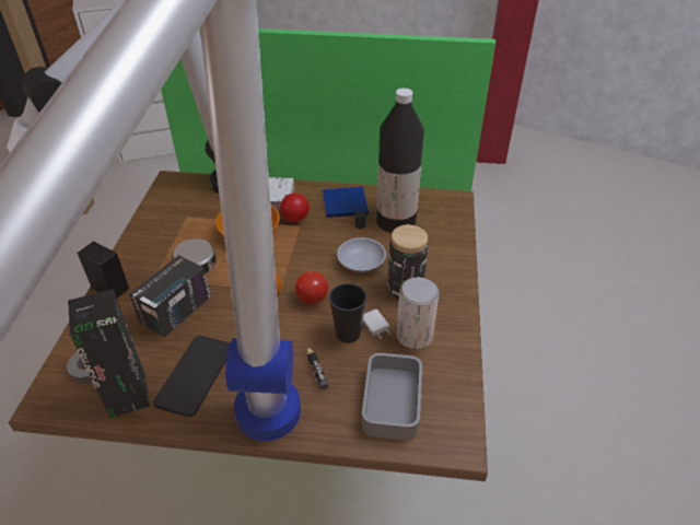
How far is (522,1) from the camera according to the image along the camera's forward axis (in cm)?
245.6

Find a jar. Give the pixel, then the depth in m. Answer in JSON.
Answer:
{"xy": [406, 256], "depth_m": 1.099}

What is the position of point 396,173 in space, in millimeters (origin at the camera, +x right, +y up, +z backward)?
(93, 178, -1224)

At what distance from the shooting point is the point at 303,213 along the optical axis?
1.324 m

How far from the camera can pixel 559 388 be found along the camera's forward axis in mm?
2020

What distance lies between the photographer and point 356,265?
4.105 feet

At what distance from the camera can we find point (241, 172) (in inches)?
27.95

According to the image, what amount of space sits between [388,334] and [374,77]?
2.088 ft

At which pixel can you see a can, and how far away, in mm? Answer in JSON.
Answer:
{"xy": [197, 253], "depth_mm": 1231}

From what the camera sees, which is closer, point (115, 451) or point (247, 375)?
point (247, 375)

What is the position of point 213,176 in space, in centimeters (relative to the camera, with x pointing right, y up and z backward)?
(-31.7, 20.0, -142.8)

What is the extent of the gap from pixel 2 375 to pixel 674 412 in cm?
220.7

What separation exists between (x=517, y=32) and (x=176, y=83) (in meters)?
1.620

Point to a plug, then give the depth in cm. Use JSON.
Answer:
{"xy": [375, 323], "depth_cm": 112.2}

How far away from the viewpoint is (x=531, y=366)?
208.5cm

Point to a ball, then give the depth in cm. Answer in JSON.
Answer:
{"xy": [294, 207], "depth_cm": 131.1}

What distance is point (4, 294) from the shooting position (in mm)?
381

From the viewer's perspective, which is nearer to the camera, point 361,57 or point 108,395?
point 108,395

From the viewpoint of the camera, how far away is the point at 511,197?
9.137 ft

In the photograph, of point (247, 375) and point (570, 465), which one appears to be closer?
point (247, 375)

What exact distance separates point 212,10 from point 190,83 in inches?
26.31
